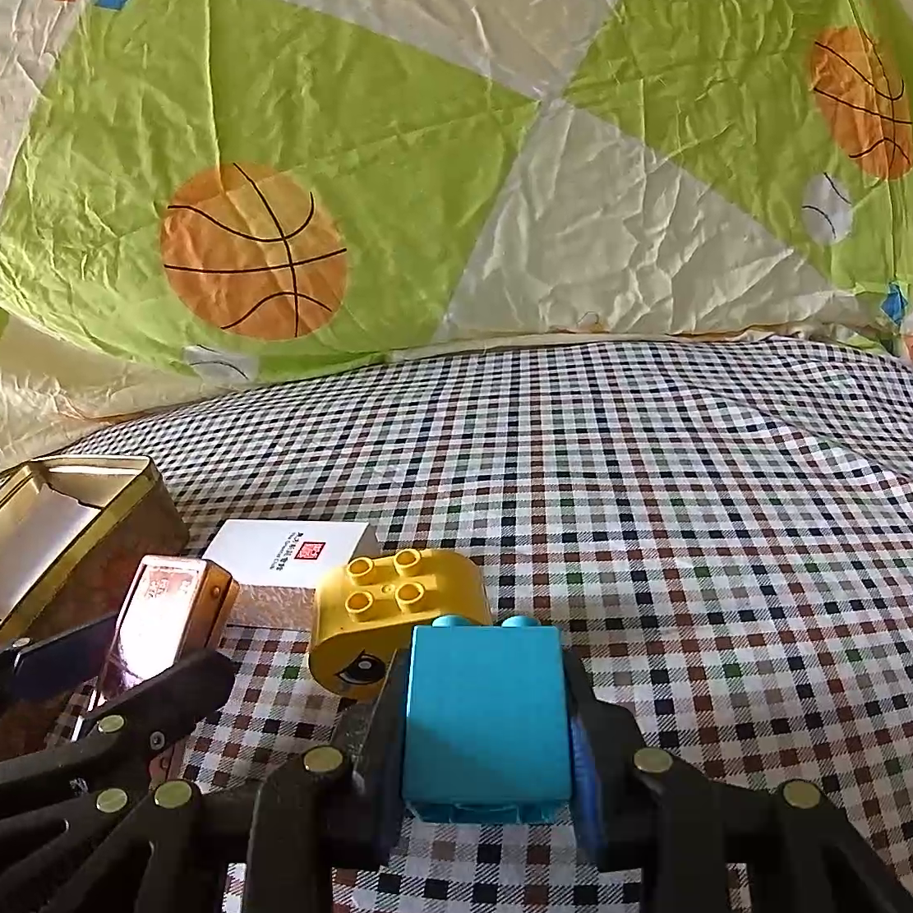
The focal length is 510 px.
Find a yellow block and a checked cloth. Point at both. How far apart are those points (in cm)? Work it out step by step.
Yellow block: pixel (386, 616), depth: about 14.7 cm
Checked cloth: pixel (721, 542), depth: about 20.6 cm
Offset in the image plane: about 13.6 cm
Depth offset = 20.6 - 14.7 = 5.9 cm
Total distance = sqrt(offset in the image plane^2 + depth offset^2) = sqrt(13.6^2 + 5.9^2) = 14.8 cm
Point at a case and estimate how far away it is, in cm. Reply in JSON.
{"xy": [174, 598], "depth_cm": 13.6}
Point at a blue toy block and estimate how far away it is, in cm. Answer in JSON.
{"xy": [489, 708], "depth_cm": 9.2}
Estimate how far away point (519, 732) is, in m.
0.09
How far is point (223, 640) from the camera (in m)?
0.19
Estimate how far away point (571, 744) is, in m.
0.09
